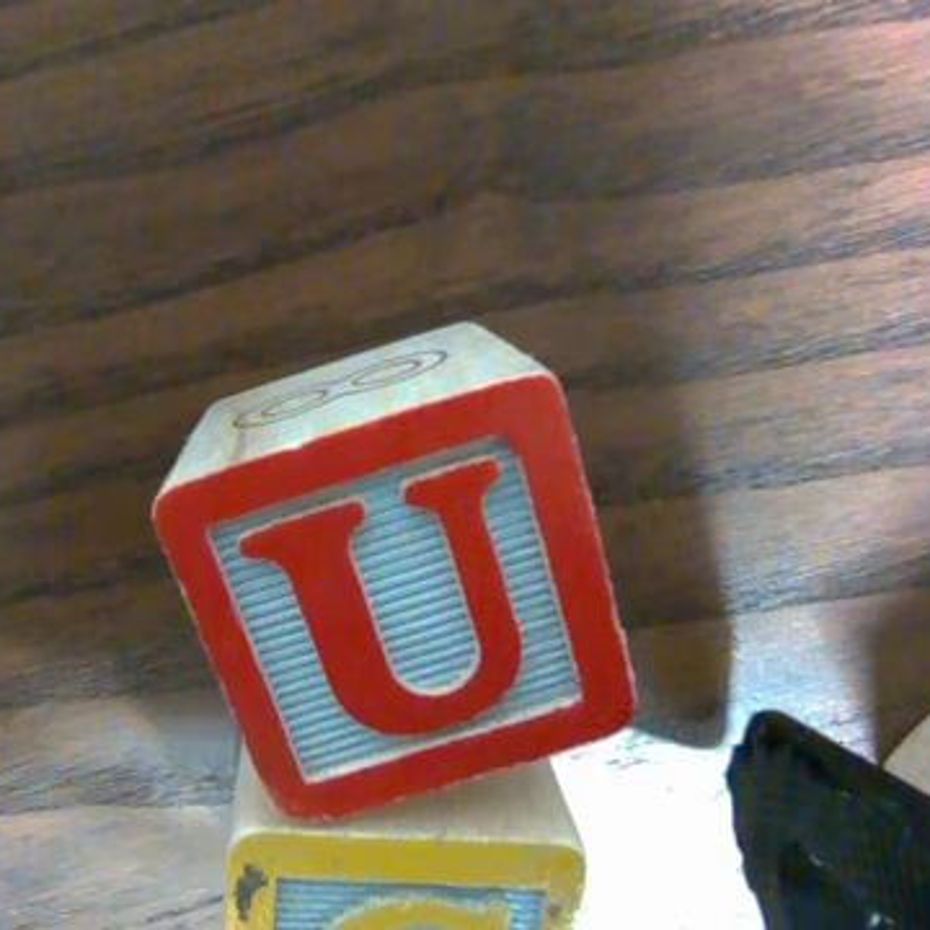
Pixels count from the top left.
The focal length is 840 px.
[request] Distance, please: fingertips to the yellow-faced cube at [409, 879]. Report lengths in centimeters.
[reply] 2.8 centimeters.
